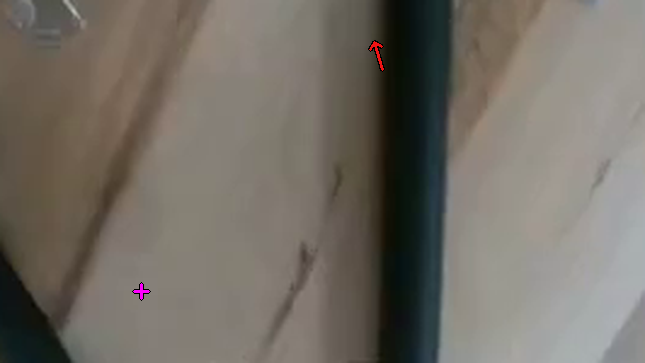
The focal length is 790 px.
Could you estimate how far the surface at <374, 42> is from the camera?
127 millimetres.
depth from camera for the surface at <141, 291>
125 millimetres.
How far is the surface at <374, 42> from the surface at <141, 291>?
54 millimetres.
